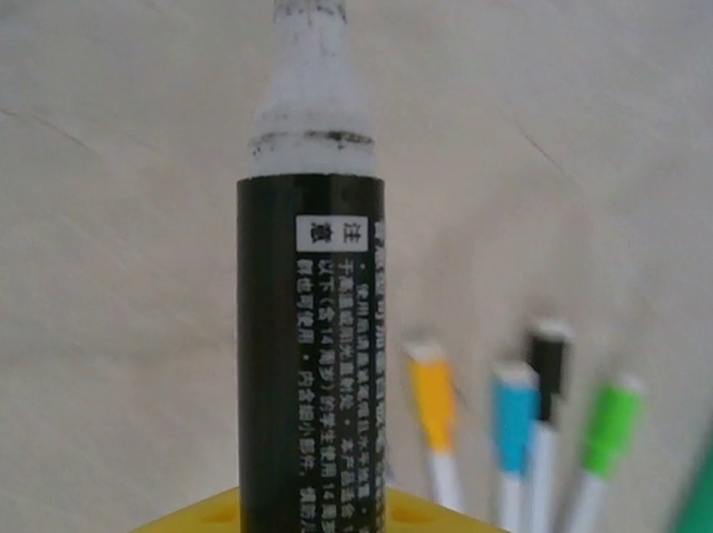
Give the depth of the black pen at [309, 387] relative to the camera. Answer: 2.3 in
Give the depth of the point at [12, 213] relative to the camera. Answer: 7.2 in
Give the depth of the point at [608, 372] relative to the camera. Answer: 9.6 in
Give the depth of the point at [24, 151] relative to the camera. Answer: 7.3 in
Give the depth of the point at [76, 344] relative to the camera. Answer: 7.4 in
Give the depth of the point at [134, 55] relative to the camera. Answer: 7.7 in
